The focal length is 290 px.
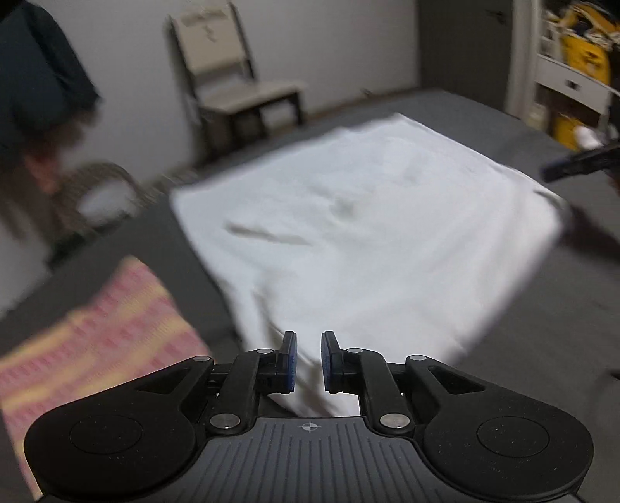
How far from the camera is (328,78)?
1569mm

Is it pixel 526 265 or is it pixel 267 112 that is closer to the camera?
pixel 526 265

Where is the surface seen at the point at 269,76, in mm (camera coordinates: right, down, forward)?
(-223, -1088, 1358)

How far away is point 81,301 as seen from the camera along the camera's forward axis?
0.877 feet

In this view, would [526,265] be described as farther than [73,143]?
No

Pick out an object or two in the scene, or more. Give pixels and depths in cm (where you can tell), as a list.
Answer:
- white garment (348, 232): 28.6 cm
- grey bed (542, 329): 19.2 cm
- chair (232, 77): 123.0 cm
- wicker basket (100, 186): 99.0 cm
- shelf (573, 77)

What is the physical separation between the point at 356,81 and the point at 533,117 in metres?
1.342

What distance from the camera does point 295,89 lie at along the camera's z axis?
1.035 m

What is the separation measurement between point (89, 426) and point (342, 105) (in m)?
2.088

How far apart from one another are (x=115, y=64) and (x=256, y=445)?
1.546 m

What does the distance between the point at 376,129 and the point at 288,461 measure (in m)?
0.505

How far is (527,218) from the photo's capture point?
10.94 inches

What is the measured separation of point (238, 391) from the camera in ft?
0.244

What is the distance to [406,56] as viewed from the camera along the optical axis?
176.6 cm

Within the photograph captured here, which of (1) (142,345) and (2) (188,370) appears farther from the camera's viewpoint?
(1) (142,345)

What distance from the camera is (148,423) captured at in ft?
0.177

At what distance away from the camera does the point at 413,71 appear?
6.262ft

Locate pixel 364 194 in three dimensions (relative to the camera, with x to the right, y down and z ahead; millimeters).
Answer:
(64, -88, 325)
